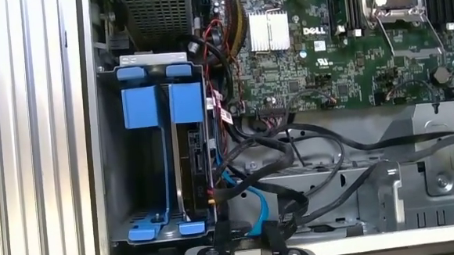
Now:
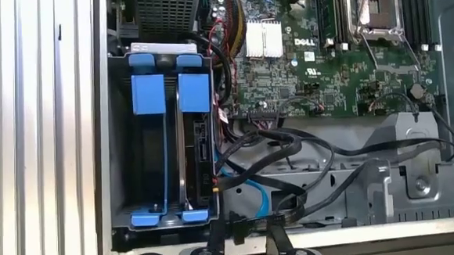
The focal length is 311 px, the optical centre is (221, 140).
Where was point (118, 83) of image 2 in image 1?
[115, 92]
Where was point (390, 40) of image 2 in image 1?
[410, 21]
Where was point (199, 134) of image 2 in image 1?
[193, 145]
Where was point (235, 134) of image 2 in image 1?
[243, 132]
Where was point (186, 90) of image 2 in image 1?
[177, 101]
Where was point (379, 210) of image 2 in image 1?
[390, 214]
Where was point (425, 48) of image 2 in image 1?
[450, 27]
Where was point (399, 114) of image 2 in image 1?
[416, 106]
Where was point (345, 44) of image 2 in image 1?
[358, 31]
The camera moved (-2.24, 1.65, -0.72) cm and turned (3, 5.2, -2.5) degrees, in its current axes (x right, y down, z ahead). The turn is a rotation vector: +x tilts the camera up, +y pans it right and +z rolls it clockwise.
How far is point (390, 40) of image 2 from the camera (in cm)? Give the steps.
In image 1: (410, 21)
Lens distortion: small
Corrected for the turn = (410, 21) rotated by (-3, -5.2, 2.5) degrees = (375, 52)
Shift in x = 375 - 390 = -15 px
Pixels from centre = 375 - 221 = 154 px
Depth = (focal length * move right - pixels from centre * move ahead) / shift = (311 * (-2.24) - 154 * (-0.72)) / (-15) = (-696.64 - (-110.88)) / (-15) = -585.76 / (-15) = 39.1 cm
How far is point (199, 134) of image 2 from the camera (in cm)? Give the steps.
In image 1: (193, 145)
Lens distortion: small
Corrected for the turn = (193, 145) rotated by (-3, -5.2, 2.5) degrees = (164, 160)
Shift in x = 164 - 199 = -35 px
Pixels from centre = 164 - 221 = -57 px
Depth = (focal length * move right - pixels from centre * move ahead) / shift = (311 * (-2.24) - (-57) * (-0.72)) / (-35) = (-696.64 - 41.04) / (-35) = -737.68 / (-35) = 21.1 cm
